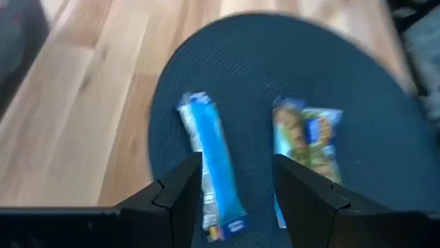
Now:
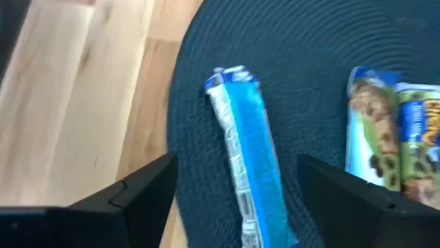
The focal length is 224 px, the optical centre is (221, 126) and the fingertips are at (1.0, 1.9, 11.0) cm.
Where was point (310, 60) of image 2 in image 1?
[247, 91]
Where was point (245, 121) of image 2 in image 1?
[205, 128]
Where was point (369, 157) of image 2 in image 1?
[288, 151]
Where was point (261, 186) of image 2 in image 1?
[217, 169]
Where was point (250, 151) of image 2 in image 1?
[209, 147]
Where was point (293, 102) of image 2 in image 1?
[237, 117]
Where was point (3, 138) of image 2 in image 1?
[10, 139]
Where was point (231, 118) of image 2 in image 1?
[195, 125]
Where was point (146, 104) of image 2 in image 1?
[131, 117]
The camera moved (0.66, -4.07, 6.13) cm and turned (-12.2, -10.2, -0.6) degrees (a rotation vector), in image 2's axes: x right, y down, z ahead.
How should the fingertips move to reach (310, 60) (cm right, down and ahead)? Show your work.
Same point in image 1: (247, 91)
Lens distortion: small
With the camera's turn undone = (247, 91) rotated by (12.2, 10.2, 0.6) degrees = (292, 38)
Disparity in y = 38 - 60 = -22 px
Pixels from centre = 38 - 126 = -88 px
Depth = (focal length * move down - pixels from centre * move ahead) / disparity = (224 * (-4.07) - (-88) * 6.13) / (-22) = (-911.68 - (-539.44)) / (-22) = -372.24 / (-22) = 16.9 cm
Right of the camera = (x - centre x) * depth / focal length = (310 - 221) * 16.9 / 224 = 6.7 cm
Down from the camera = (y - centre y) * depth / focal length = (60 - 126) * 16.9 / 224 = -5.0 cm
Offset = (right, down, depth) - fingertips = (6.7, -5.0, 16.9) - (1.0, 1.9, 11.0) = (5.7, -6.9, 5.9) cm
Between the fingers? no
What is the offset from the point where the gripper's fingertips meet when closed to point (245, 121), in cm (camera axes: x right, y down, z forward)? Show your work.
Same point in image 1: (205, 128)
Lens distortion: small
With the camera's turn undone = (205, 128) rotated by (12.2, 10.2, 0.6) degrees = (245, 79)
Disparity in y = 79 - 121 = -42 px
Pixels from centre = 79 - 126 = -47 px
Depth = (focal length * move down - pixels from centre * move ahead) / disparity = (224 * (-4.07) - (-47) * 6.13) / (-42) = (-911.68 - (-288.11)) / (-42) = -623.57 / (-42) = 14.8 cm
Right of the camera = (x - centre x) * depth / focal length = (245 - 221) * 14.8 / 224 = 1.6 cm
Down from the camera = (y - centre y) * depth / focal length = (121 - 126) * 14.8 / 224 = -0.3 cm
Offset = (right, down, depth) - fingertips = (1.6, -0.3, 14.8) - (1.0, 1.9, 11.0) = (0.6, -2.2, 3.8) cm
Between the fingers? no
